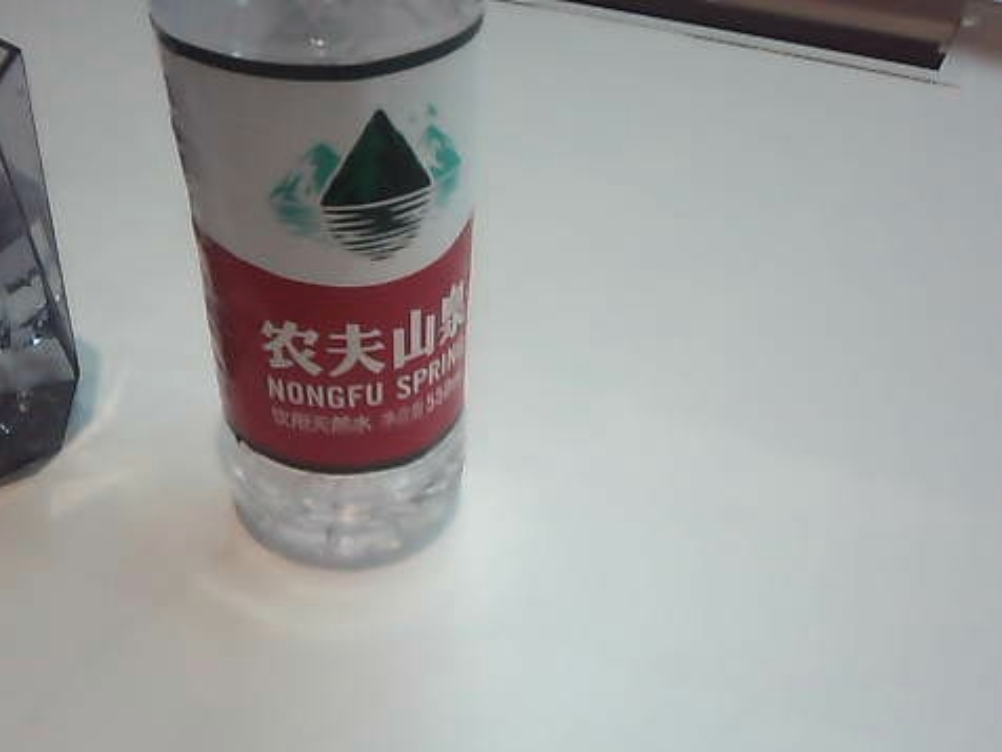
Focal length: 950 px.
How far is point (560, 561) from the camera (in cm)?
25.0
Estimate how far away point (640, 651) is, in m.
0.229
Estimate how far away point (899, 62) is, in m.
0.501
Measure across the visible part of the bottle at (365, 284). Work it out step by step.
True size ≈ 5.5 cm
Edges: (205, 284), (468, 284)
Apparent size = 468 - 205 = 263 px
